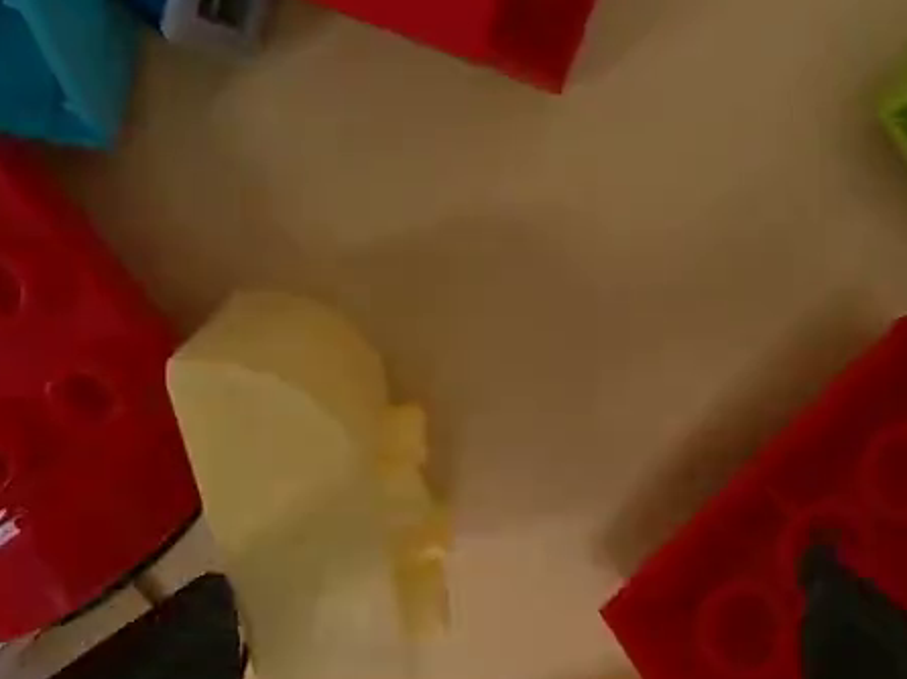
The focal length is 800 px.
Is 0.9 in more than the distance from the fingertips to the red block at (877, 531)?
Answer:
Nope
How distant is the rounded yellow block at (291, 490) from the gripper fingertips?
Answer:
1.2 in
